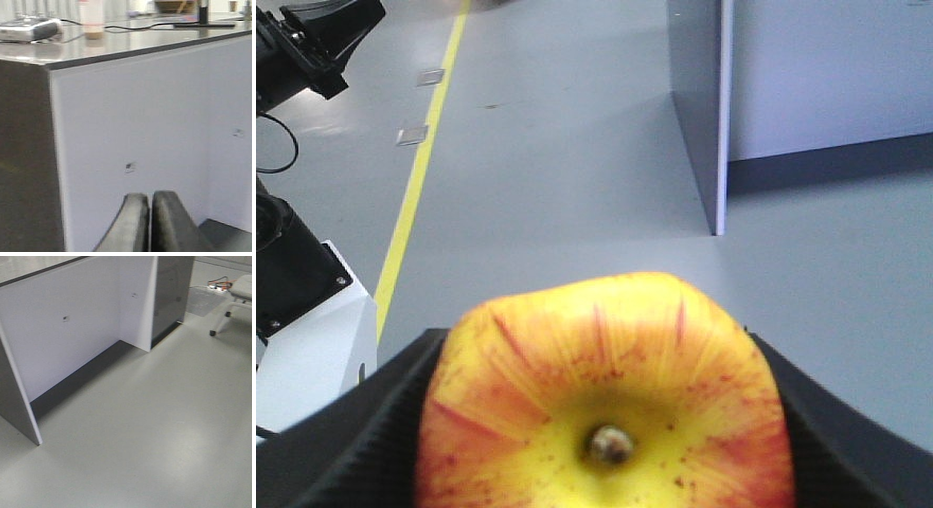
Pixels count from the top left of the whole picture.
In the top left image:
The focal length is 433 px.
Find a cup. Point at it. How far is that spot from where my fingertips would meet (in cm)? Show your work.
Where the fingertips would meet: pixel (150, 224), depth ≈ 12.0 cm
Cup: pixel (90, 0), depth ≈ 121.3 cm
Ahead = object depth − fingertip depth = 121.3 − 12.0 = 109.3 cm
Right of the fingertips ≈ -16.4 cm
Down from the fingertips ≈ -35.4 cm
Straight-line distance = √(ahead² + right² + down²) = √(109.3² + (-16.4)² + (-35.4)²) = 116.1 cm
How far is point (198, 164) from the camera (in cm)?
194.5
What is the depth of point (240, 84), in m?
1.830
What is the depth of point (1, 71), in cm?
87.5
